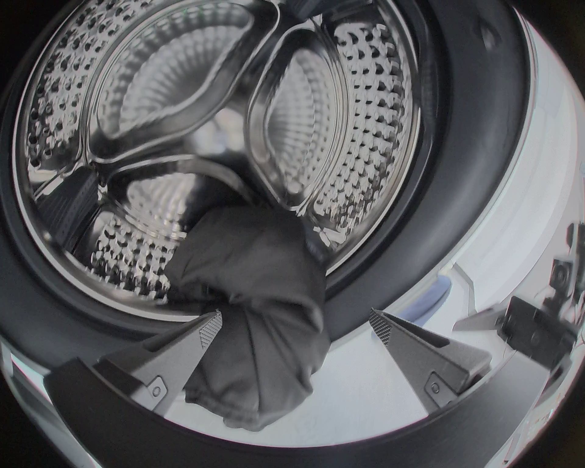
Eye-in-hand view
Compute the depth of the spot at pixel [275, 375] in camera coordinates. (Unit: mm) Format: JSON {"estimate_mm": 115}
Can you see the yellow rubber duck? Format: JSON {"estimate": false}
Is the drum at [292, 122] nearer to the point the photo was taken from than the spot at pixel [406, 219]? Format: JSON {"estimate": false}
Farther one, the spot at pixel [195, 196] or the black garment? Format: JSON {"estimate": "spot at pixel [195, 196]"}
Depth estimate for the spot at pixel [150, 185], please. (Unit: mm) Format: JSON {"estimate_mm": 220}
